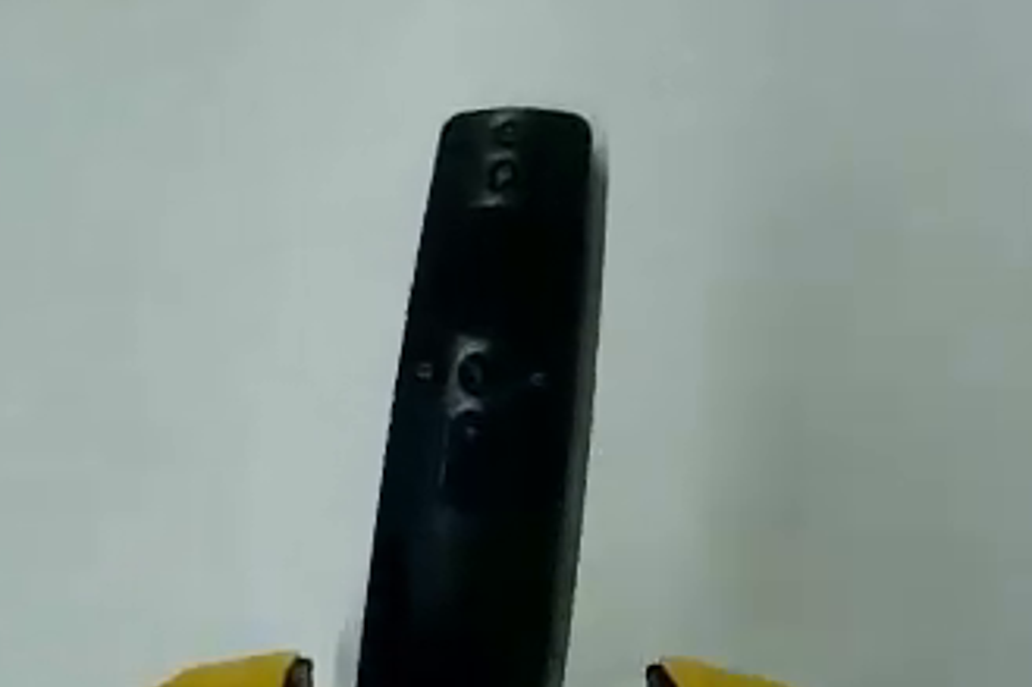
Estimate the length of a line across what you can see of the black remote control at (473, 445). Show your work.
Actual span ~ 4.1 cm
Edges: (386, 435), (585, 460)
Apparent span = sqrt((585 - 386)**2 + (460 - 435)**2) = 201 px
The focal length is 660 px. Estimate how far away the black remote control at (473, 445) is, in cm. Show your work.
Depth = focal length * actual span / apparent span = 660 * 4.1 / 201 = 13.5 cm
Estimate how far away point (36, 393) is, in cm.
16.9
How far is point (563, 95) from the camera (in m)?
0.170
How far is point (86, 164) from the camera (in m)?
0.196
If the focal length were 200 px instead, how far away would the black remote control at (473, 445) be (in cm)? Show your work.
Depth = focal length * actual span / apparent span = 200 * 4.1 / 201 = 4.1 cm
